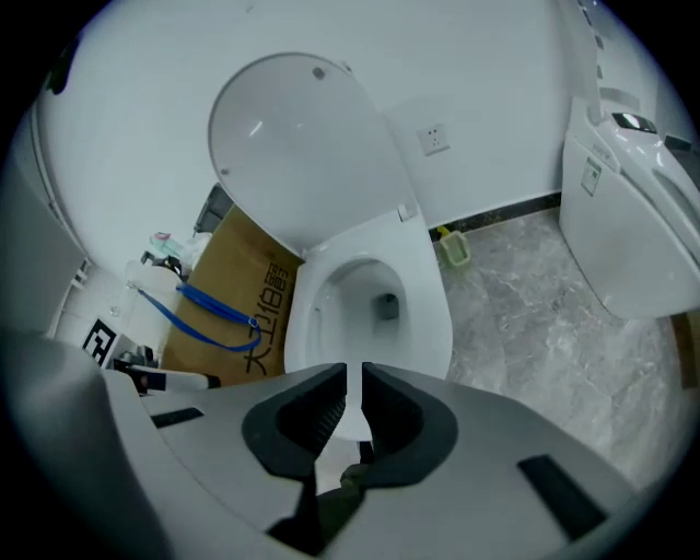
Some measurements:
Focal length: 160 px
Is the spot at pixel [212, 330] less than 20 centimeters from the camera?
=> no
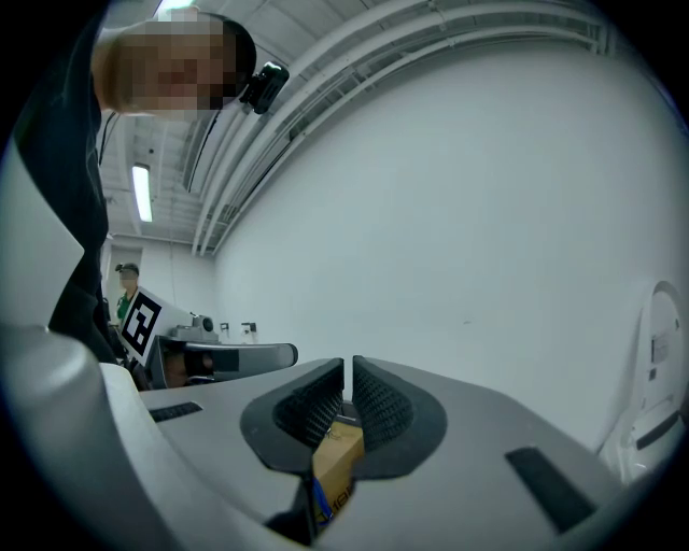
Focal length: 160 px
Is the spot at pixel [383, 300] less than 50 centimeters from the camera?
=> no
